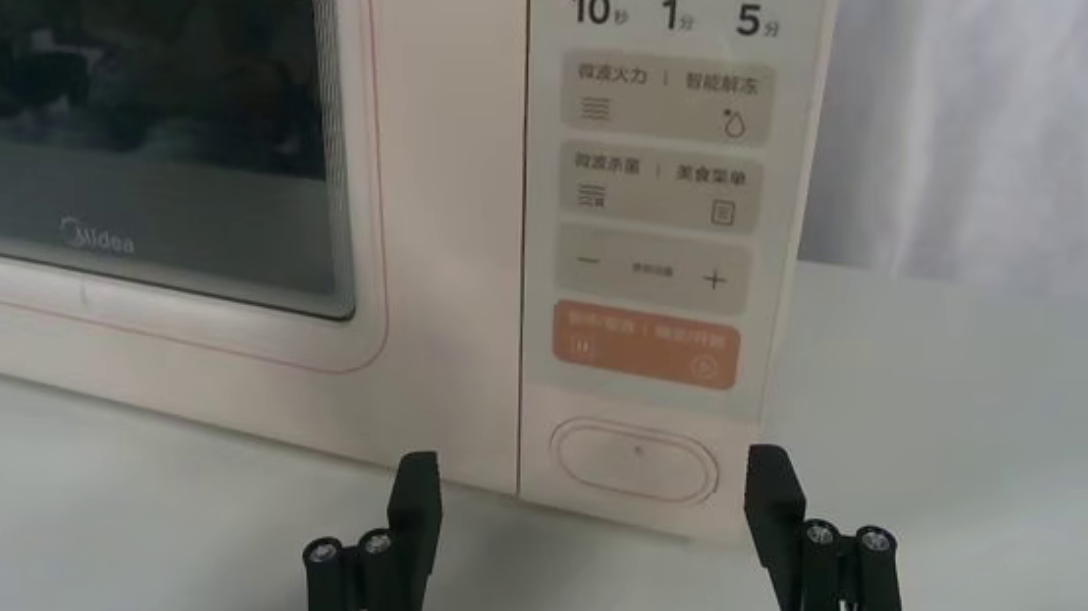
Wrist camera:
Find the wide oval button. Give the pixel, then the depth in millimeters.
(635, 462), 263 millimeters
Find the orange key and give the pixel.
(647, 342)
